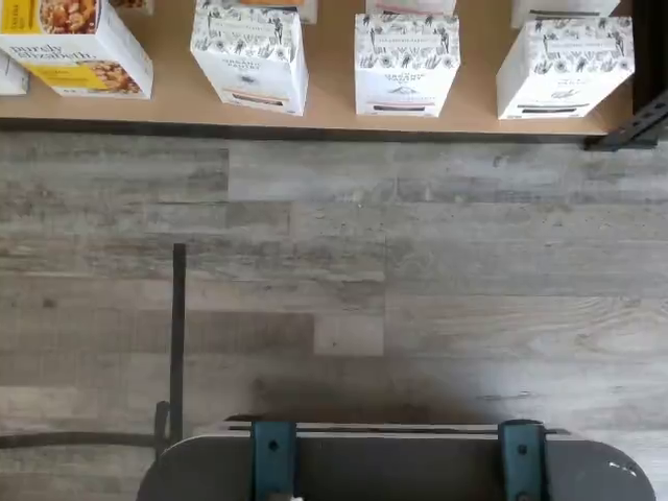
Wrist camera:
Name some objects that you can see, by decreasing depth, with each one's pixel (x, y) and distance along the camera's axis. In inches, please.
1. white cardboard box: [14, 78]; 34.9 in
2. yellow and white granola box: [77, 47]; 29.5 in
3. white cardboard box: [252, 56]; 28.9 in
4. white cardboard box: [553, 68]; 28.9 in
5. white cardboard box: [407, 65]; 28.8 in

